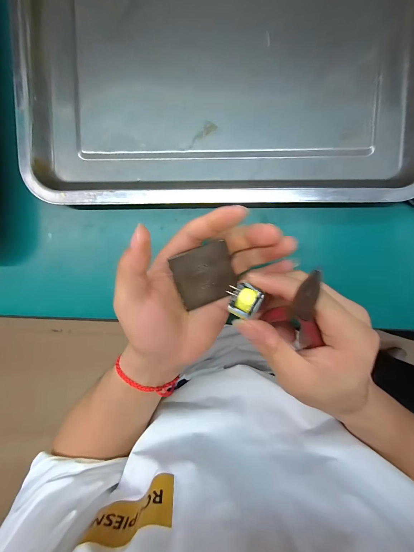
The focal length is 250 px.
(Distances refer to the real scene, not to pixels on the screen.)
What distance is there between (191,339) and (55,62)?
29.7 centimetres

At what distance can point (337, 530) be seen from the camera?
0.602 feet

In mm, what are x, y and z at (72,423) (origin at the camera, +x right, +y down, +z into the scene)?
(-154, 169, 292)

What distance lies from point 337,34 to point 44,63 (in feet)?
0.921

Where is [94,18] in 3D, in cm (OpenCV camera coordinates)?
(-11.0, -25.2, 24.8)

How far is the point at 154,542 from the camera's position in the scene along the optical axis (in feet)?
0.577

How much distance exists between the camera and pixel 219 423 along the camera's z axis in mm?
306

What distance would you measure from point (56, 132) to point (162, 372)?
25.8cm

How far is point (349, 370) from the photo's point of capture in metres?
0.163

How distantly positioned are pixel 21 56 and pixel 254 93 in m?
0.223

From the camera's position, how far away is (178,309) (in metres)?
0.209

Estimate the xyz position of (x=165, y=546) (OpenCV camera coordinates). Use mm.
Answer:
(-28, 185, 174)

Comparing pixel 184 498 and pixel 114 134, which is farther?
pixel 114 134

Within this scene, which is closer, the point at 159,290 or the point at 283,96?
the point at 159,290

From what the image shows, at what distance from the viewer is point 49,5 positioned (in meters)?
0.244

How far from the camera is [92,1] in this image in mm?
247

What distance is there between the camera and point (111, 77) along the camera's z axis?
25.5 cm

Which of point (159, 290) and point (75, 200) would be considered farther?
point (75, 200)

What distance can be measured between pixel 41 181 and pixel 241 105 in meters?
0.210

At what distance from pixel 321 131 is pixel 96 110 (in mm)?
227

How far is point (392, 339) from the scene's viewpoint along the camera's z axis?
1.057m
